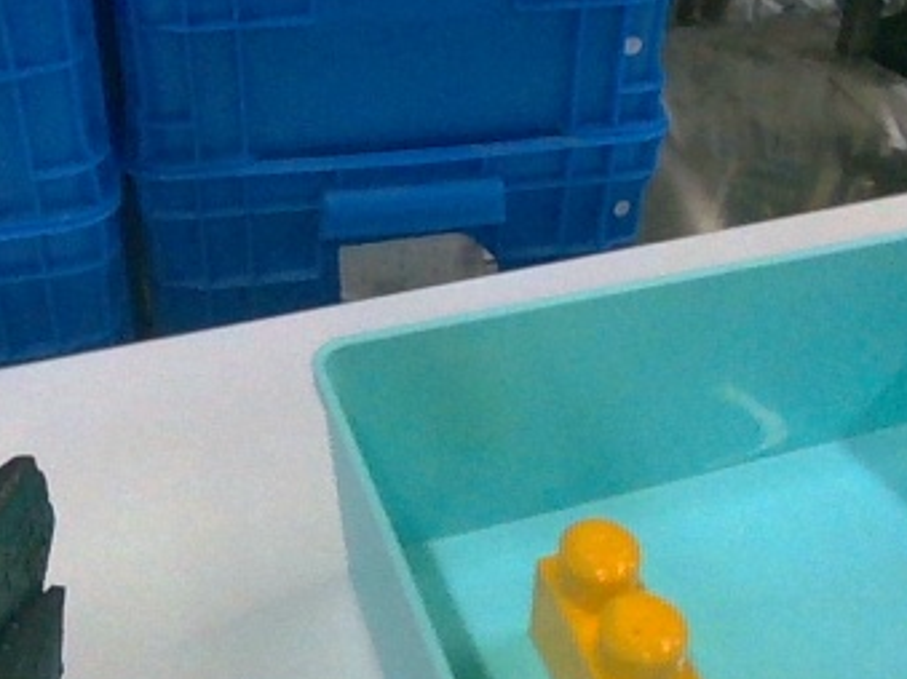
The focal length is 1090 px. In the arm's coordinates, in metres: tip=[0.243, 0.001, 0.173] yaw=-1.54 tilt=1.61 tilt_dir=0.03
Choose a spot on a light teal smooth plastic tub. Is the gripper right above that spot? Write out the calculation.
Light teal smooth plastic tub: at (761, 413)
Spot straight below the gripper: below the image
Error right in the image ≈ 0.138 m
Error up in the image ≈ 0.275 m
Image right, in the arm's axes = (cos(yaw), sin(yaw)) = (cos(-1.54), sin(-1.54)) = (0.031, -1.000)
Image up, in the arm's axes = (-sin(yaw), cos(yaw)) = (1.000, 0.031)
Move = error right × image right + error up × image up = 0.138 × (0.031, -1.000) + 0.275 × (1.000, 0.031) = (0.279, -0.129) m
New position = tip + move = (0.243, 0.001) + (0.279, -0.129) = (0.522, -0.128) m
Distance to move = √(0.279² + (-0.129)²) = 0.307 m
Lined up (within 0.02 m)? 0.307 ≥ 0.02, so no
